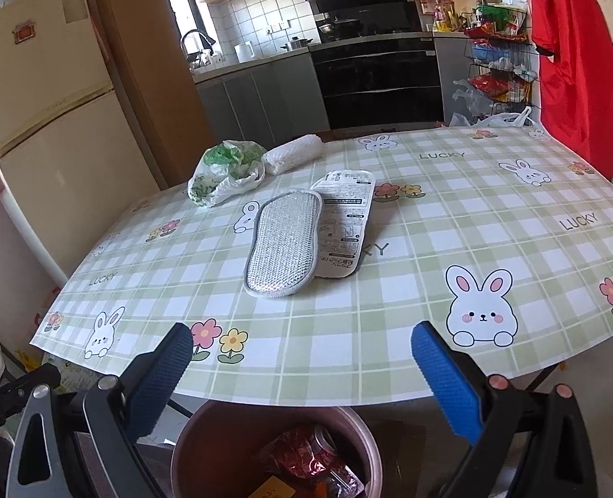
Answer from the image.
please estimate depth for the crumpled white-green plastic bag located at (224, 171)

50.8 cm

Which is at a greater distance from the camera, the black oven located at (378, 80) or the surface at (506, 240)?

the black oven located at (378, 80)

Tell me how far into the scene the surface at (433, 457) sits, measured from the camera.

43.1 cm

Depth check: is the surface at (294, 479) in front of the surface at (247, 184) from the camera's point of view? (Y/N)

Y

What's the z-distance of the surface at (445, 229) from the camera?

30.0 cm

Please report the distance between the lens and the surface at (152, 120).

76.3 cm

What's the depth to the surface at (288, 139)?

207.8 cm

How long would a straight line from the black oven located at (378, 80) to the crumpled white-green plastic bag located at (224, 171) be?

174.0 cm

